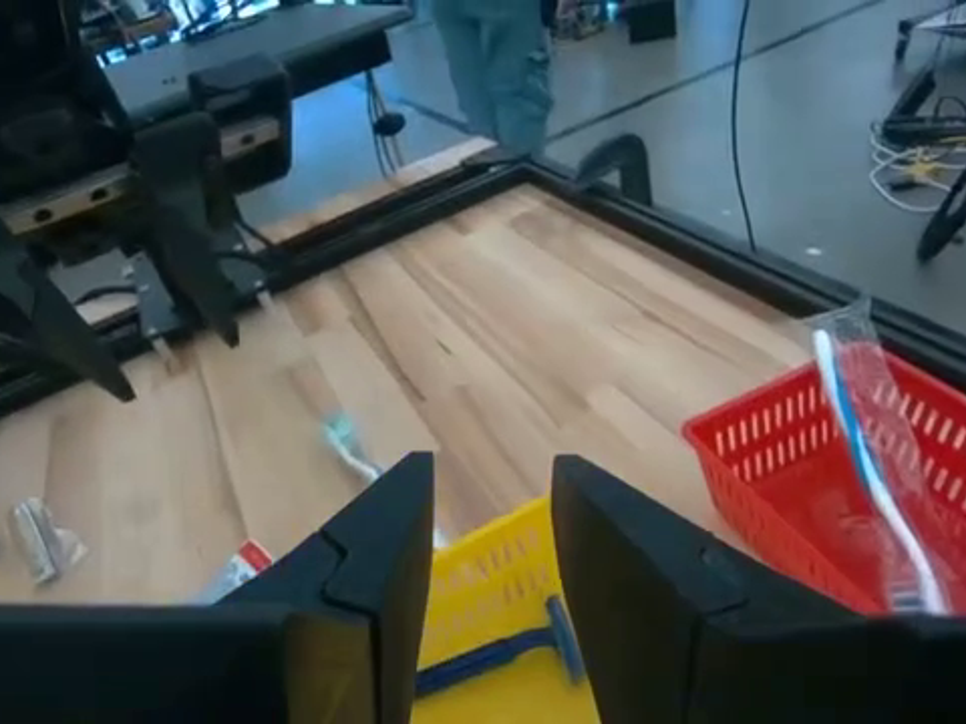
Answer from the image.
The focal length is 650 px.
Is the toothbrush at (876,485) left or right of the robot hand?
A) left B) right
B
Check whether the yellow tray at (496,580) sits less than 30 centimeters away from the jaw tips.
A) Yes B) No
A
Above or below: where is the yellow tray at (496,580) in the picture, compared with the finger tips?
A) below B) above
A
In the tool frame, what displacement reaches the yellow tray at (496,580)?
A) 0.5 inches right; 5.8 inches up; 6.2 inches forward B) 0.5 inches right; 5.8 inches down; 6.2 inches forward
B
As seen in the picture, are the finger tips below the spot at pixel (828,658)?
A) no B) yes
A
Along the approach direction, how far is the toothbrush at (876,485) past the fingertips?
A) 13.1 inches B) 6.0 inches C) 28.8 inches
B
